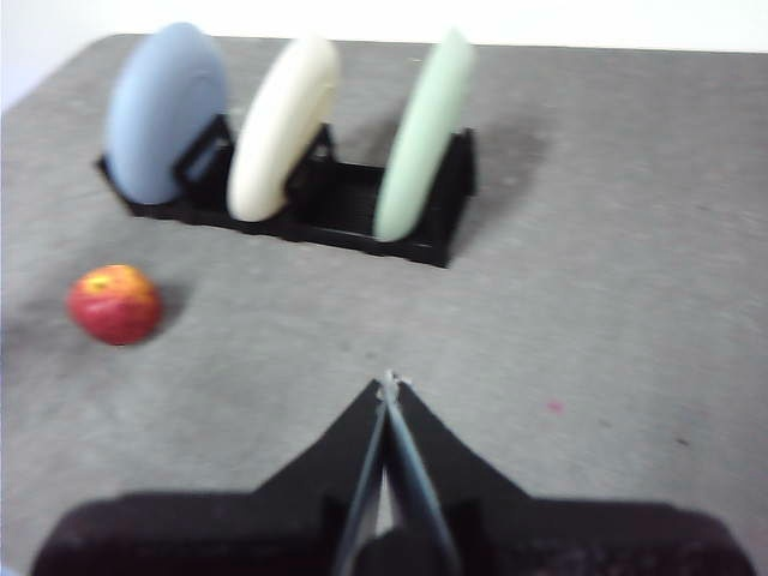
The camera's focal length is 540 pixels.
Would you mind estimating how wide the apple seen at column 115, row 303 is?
78 millimeters
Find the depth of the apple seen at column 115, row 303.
485 millimeters
